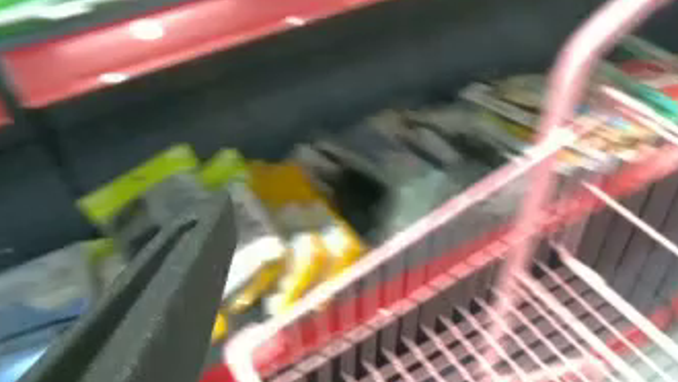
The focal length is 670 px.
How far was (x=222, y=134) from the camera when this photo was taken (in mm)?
977

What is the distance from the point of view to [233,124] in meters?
0.973

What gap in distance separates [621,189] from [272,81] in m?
0.521

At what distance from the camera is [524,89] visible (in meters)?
1.085

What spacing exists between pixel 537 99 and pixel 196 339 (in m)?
1.009

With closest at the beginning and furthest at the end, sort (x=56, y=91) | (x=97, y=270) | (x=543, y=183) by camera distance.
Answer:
(x=56, y=91)
(x=543, y=183)
(x=97, y=270)

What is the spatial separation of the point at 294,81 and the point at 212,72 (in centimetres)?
11.7

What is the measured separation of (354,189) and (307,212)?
3.26 inches

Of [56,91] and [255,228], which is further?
[255,228]

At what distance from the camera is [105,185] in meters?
0.941

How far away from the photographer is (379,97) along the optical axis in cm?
105.3

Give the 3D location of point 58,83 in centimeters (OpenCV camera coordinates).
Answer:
(-20.4, -7.8, 54.0)

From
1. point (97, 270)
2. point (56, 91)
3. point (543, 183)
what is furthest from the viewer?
point (97, 270)

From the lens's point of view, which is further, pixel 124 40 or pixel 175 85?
pixel 175 85

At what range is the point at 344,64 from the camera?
0.998 meters

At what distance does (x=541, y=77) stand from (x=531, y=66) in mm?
64

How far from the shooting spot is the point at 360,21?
3.182ft

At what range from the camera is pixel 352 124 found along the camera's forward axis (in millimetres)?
1060

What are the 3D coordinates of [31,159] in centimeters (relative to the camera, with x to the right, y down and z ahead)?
(-36.4, -3.5, 87.7)

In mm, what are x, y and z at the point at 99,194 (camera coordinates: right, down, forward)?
(-301, 7, 916)

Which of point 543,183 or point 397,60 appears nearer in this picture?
point 543,183

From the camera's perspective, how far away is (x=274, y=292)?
33.44 inches

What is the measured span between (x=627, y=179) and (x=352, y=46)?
0.445 m
